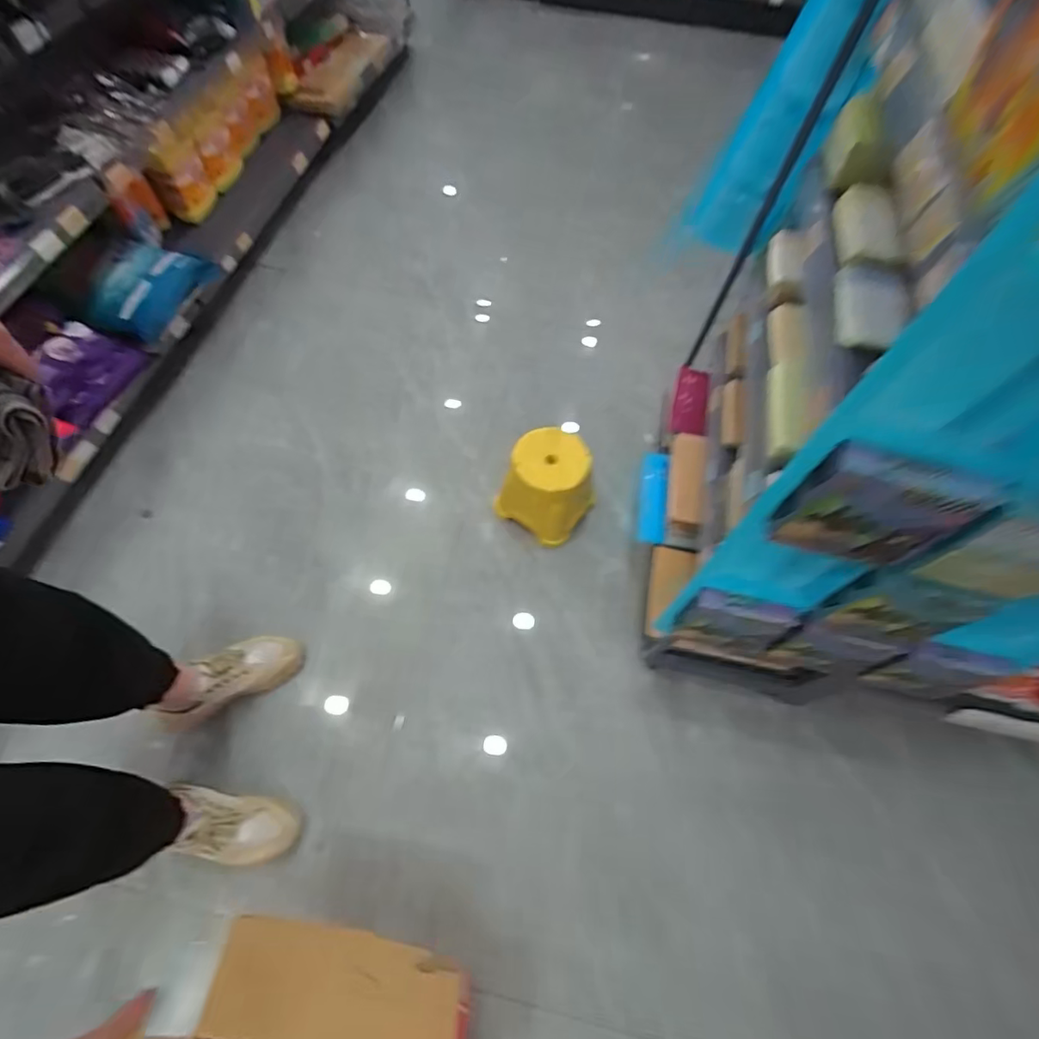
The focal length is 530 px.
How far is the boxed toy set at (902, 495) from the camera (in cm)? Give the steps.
Opposite edges: (770, 537), (1006, 500)
Actual size ≈ 18.3 cm
Size in pixels = sqrt((1006 - 770)^2 + (537 - 500)^2) = 239 px
Distance from the camera = focal length * actual size / size in pixels = 530 * 18.3 / 239 = 40.6 cm
